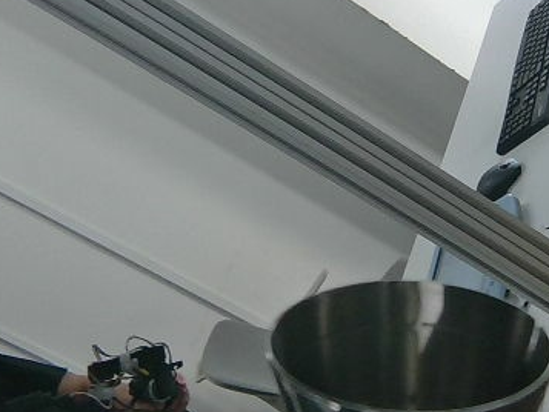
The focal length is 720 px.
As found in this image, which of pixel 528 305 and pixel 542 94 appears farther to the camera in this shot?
pixel 542 94

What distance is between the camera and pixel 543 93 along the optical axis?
51.45 inches

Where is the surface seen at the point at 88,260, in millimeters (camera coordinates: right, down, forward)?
(-627, 185, 2505)

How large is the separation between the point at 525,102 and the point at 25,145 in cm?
181.0

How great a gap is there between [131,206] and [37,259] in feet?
1.208

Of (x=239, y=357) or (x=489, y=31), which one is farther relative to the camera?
(x=239, y=357)

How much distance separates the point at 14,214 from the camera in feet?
8.092

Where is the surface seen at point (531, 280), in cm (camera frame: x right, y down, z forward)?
(24.9, 7.3, 67.6)

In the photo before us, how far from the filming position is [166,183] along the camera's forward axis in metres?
2.724

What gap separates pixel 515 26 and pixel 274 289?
1.432 meters

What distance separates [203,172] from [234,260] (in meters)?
0.363

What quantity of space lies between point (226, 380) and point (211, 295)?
62.3 centimetres

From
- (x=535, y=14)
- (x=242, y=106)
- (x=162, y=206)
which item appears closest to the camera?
(x=242, y=106)

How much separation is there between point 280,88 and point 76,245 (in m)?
2.001

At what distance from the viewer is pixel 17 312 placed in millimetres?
2364

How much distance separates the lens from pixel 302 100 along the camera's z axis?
64.1 cm

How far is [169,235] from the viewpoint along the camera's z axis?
8.696 feet

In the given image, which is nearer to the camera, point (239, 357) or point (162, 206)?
point (239, 357)

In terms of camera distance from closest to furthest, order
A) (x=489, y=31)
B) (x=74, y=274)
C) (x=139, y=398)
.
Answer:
(x=139, y=398) < (x=489, y=31) < (x=74, y=274)

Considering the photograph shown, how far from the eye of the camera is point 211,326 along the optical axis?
2.591 m

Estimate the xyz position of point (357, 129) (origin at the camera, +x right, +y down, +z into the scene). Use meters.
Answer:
(0.076, -0.070, 0.650)

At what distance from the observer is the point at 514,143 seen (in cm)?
133.7

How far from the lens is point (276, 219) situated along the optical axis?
9.351 feet
